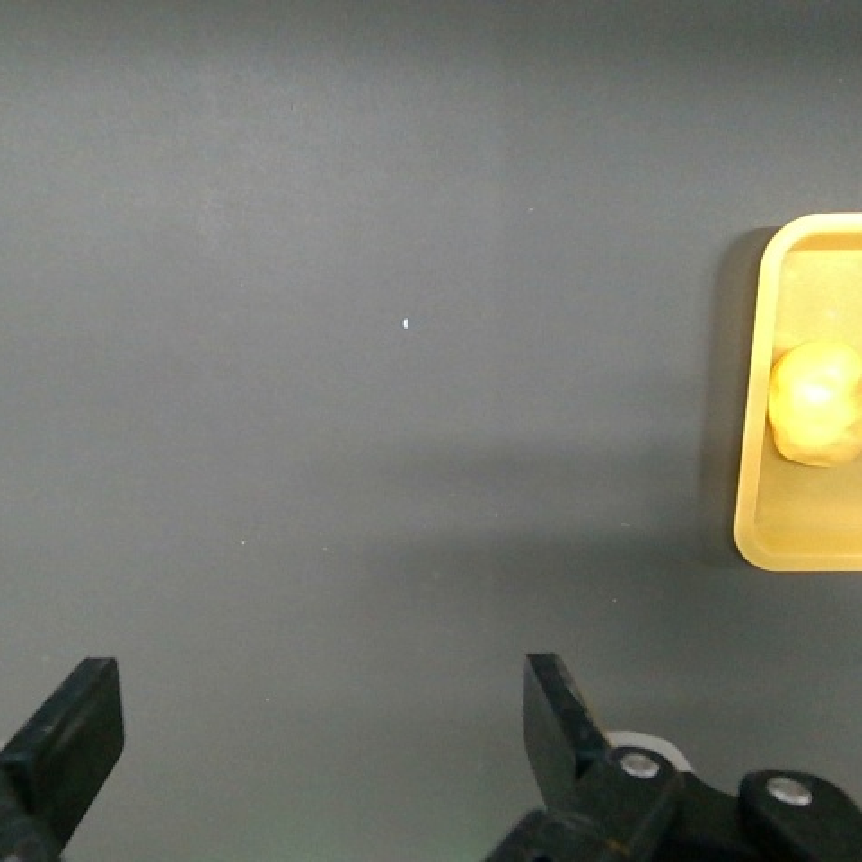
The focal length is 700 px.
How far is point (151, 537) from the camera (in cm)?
57.7
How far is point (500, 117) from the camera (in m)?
0.497
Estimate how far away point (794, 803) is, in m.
0.094
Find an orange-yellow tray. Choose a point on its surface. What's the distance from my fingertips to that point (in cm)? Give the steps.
Where the fingertips would meet: pixel (324, 701), depth: about 16.4 cm
Orange-yellow tray: pixel (848, 277), depth: about 51.0 cm
Forward = object depth - fingertip depth = 51.0 - 16.4 = 34.6 cm
Right of the fingertips: about 36.5 cm
Down from the fingertips: about -18.1 cm
Total distance = sqrt(forward^2 + right^2 + down^2) = sqrt(34.6^2 + 36.5^2 + (-18.1)^2) = 53.5 cm
